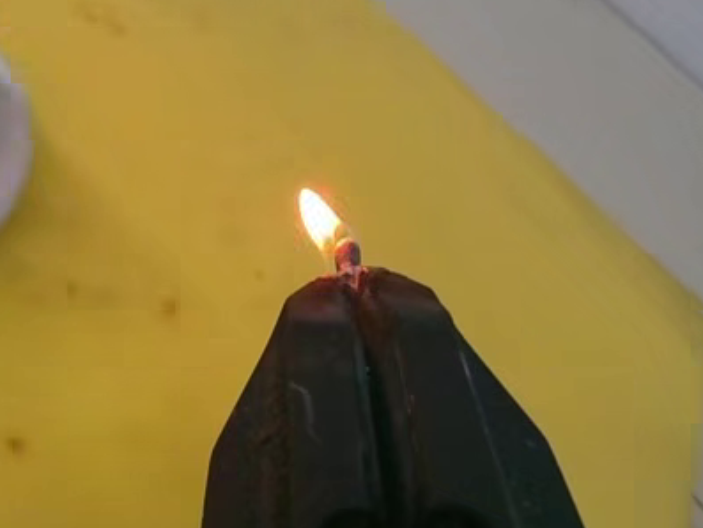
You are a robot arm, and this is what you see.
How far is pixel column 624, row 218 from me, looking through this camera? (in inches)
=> 14.3
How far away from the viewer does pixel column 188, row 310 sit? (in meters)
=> 0.211
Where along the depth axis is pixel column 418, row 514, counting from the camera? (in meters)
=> 0.063
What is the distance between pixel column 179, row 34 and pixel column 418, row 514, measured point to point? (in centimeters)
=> 25.7
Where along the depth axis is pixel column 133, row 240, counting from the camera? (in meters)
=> 0.214
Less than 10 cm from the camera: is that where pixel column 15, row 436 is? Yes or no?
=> No
